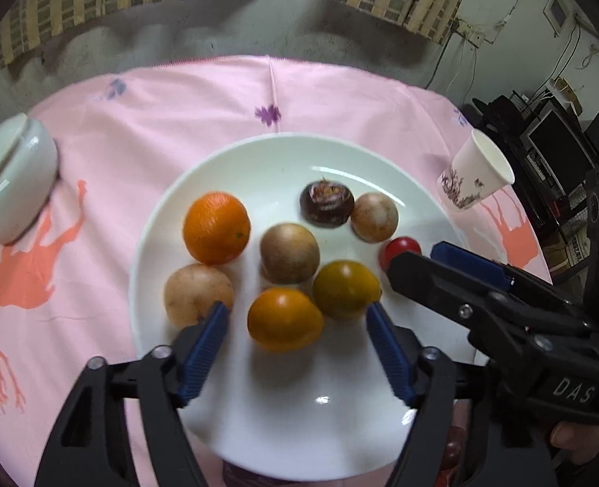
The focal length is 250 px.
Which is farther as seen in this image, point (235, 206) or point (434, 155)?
point (434, 155)

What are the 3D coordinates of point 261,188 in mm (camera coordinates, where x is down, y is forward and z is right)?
(-44, 191, -30)

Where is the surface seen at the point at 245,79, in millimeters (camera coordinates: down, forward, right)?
(-213, 262, -70)

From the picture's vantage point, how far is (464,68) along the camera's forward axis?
27.41 inches

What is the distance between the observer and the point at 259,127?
22.8cm

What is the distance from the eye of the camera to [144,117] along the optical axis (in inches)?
7.90

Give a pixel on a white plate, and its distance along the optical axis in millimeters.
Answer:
(296, 406), 132 millimeters

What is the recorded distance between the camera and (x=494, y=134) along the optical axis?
2.682 feet

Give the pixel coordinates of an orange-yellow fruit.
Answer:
(284, 320)

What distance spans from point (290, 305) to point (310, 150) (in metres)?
0.14

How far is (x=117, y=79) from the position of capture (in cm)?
21.7

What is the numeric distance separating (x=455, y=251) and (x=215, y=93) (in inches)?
11.33

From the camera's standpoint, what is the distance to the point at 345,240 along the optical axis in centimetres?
19.4

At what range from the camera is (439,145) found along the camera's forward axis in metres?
0.30

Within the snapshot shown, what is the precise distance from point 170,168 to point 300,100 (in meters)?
0.17

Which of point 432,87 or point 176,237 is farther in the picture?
point 432,87

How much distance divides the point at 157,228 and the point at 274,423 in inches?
5.60

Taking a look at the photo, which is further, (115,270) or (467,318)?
(115,270)

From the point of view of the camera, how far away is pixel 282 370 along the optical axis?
0.14m
